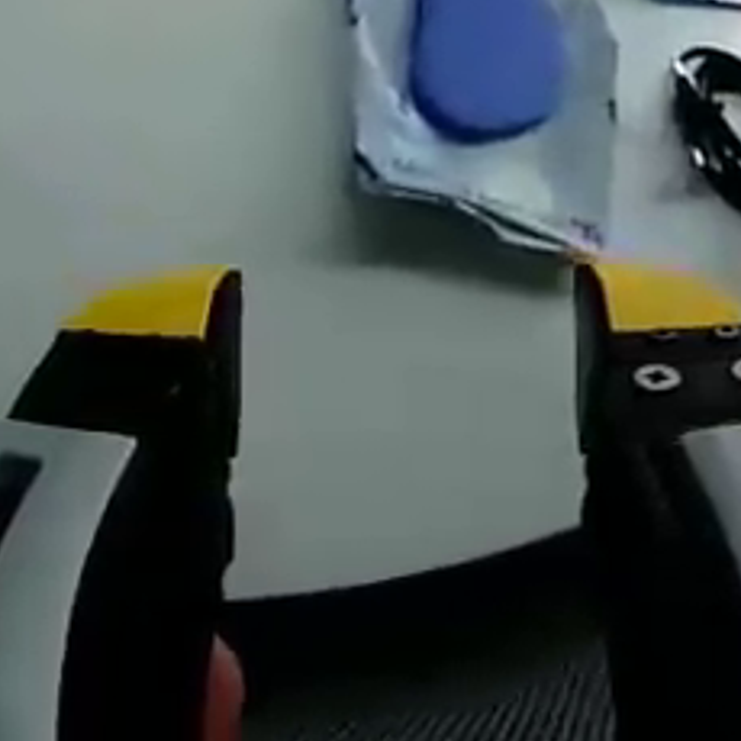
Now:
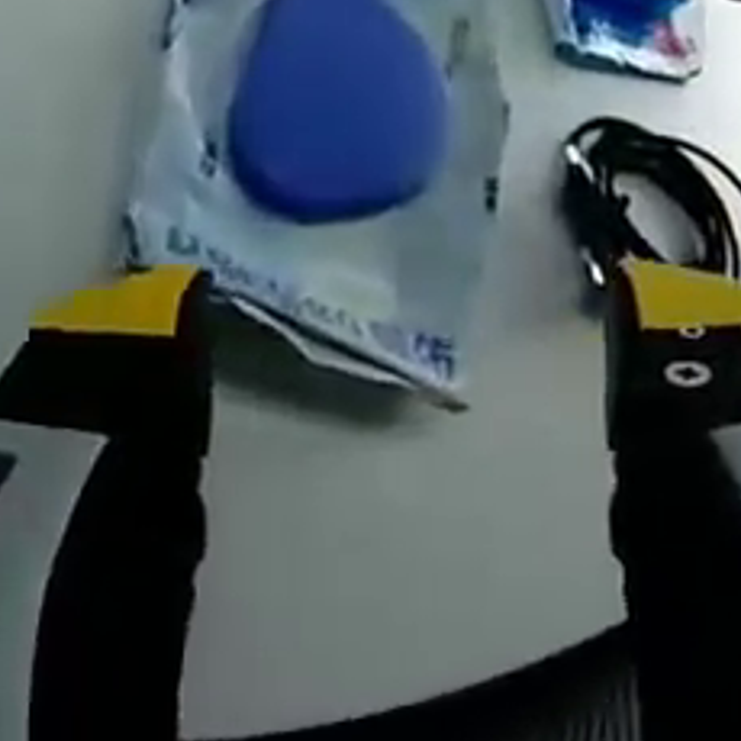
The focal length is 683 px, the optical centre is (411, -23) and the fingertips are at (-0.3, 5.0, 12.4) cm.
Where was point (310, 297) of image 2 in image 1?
[495, 197]
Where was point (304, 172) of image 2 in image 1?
[470, 107]
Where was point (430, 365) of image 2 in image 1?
[584, 240]
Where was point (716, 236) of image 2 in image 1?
out of view
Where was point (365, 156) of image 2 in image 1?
[514, 90]
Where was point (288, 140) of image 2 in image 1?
[455, 84]
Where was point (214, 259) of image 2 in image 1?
[425, 175]
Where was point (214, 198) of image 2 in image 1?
[411, 133]
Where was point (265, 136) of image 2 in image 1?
[438, 83]
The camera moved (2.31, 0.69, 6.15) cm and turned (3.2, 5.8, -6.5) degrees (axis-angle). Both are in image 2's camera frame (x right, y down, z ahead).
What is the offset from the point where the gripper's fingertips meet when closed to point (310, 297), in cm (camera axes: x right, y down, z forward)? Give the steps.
In image 1: (495, 197)
Lens distortion: too large to triangulate
Depth by eye ≈ 16.8 cm
Right of the camera ≈ -2.7 cm
Down from the camera ≈ 8.6 cm
From the fingertips = (right, down, depth) − fingertips = (-2.7, 8.6, 16.8) − (-0.3, 5.0, 12.4) = (-2.4, 3.6, 4.4) cm
Between the fingers? no
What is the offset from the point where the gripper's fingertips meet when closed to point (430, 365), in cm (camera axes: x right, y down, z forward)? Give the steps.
In image 1: (584, 240)
Lens distortion: too large to triangulate
Depth by eye ≈ 16.6 cm
Right of the camera ≈ 0.5 cm
Down from the camera ≈ 10.7 cm
From the fingertips = (right, down, depth) − fingertips = (0.5, 10.7, 16.6) − (-0.3, 5.0, 12.4) = (0.8, 5.7, 4.2) cm
Between the fingers? no
